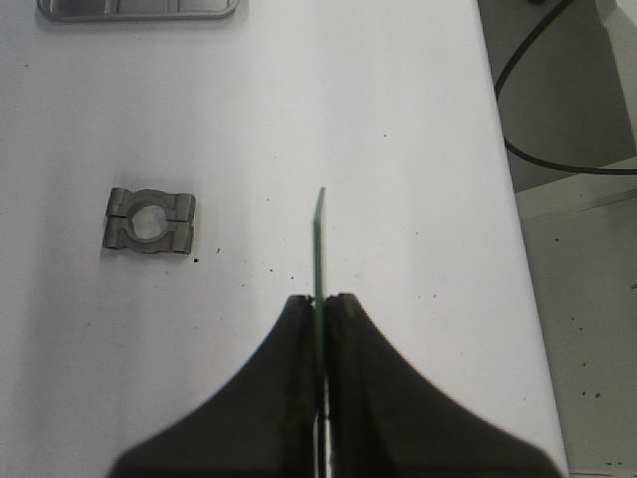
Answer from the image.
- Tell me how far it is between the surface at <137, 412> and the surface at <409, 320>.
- I get 0.168 m.
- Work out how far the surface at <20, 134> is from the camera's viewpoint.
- 0.333 m.
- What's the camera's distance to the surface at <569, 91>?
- 1.224 m, roughly.
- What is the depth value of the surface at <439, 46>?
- 0.359 m or so.
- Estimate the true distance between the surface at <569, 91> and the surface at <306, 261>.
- Around 1.161 m, point to point.
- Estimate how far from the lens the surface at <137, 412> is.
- The depth is 0.283 m.
